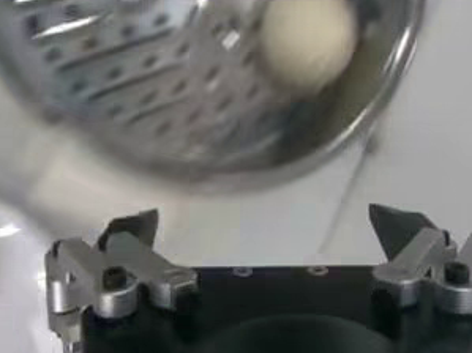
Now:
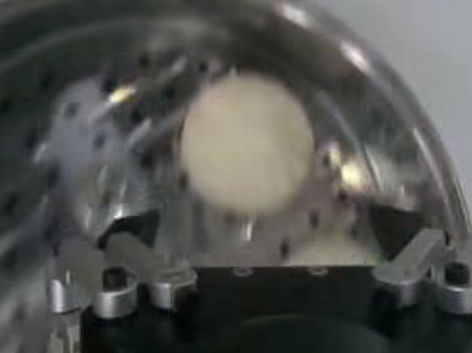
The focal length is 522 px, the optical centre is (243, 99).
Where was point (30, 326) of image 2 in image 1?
out of view
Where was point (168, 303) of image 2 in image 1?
on the gripper
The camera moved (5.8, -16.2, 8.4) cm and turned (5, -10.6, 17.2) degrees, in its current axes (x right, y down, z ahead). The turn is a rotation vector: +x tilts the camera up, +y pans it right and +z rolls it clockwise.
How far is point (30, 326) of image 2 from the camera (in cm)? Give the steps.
Same point in image 1: out of view, so can't triangulate
Depth ≈ 26.3 cm
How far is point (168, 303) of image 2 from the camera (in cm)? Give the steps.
Same point in image 1: it moves with the camera, so can't triangulate
Depth ≈ 14.7 cm
